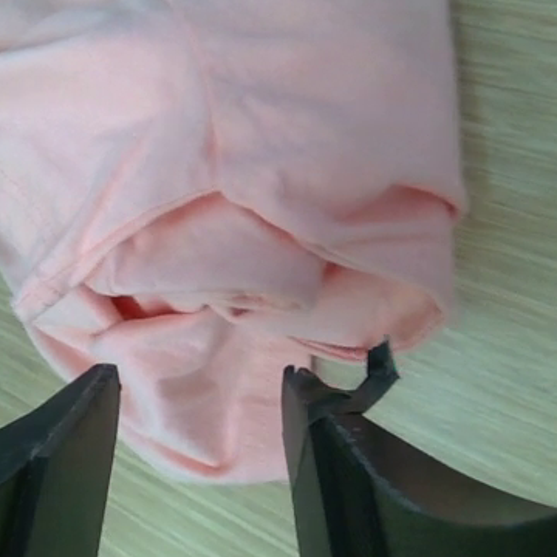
Hey, is the hand aimed at the cloth at column 195, row 135 to within about 10 mm? Return a boolean.
=> false
Is the cloth at column 195, row 135 still farther away than 200 mm along the line the tool tip is pointing? Return a boolean.
=> false
